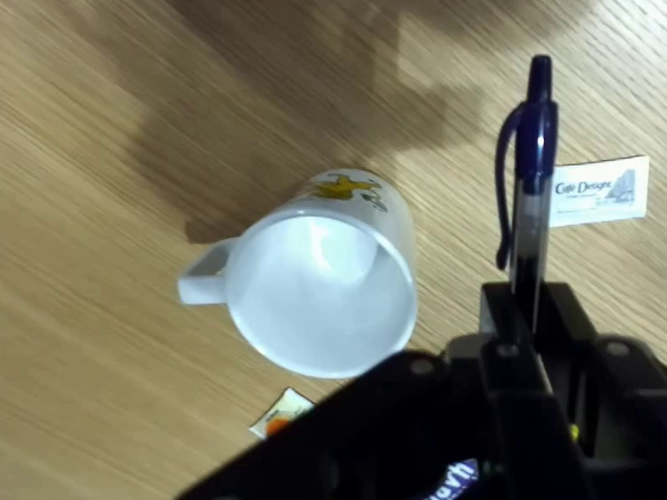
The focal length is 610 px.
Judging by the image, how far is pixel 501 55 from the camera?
0.314 metres

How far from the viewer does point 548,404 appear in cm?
9.7

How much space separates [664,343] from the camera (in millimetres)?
370

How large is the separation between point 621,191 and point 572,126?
48mm

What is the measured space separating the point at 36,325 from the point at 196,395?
127 millimetres

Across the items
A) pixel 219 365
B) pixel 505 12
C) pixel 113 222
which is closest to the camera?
pixel 505 12

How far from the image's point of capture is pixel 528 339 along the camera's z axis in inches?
5.12

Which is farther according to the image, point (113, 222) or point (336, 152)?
point (113, 222)

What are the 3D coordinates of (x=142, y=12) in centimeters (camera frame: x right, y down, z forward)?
(-10.2, -12.9, 35.1)

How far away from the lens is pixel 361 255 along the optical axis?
0.372m

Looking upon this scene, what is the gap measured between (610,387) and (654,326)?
30.1 centimetres

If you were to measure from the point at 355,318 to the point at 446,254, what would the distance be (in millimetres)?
77

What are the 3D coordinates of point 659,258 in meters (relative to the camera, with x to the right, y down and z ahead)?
(0.195, 0.005, 0.345)

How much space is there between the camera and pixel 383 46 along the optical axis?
0.327 meters

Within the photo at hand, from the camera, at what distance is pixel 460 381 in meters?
0.122

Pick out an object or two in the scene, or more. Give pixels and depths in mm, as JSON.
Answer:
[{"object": "pen", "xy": [535, 151], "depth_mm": 153}]

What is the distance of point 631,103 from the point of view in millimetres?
311
